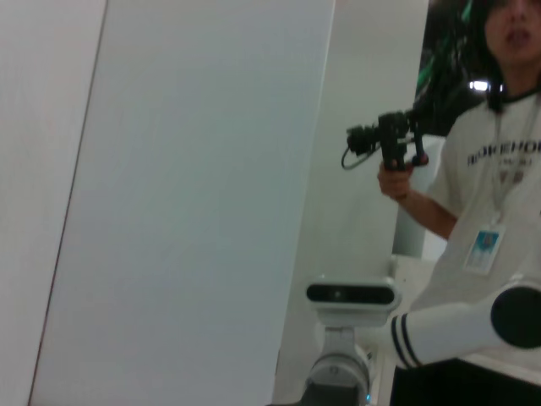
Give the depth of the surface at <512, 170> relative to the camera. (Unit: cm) about 101.0 cm
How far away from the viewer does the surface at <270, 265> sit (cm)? about 86.9 cm
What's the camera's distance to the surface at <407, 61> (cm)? about 201.6 cm
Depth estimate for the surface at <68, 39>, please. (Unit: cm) about 80.4 cm
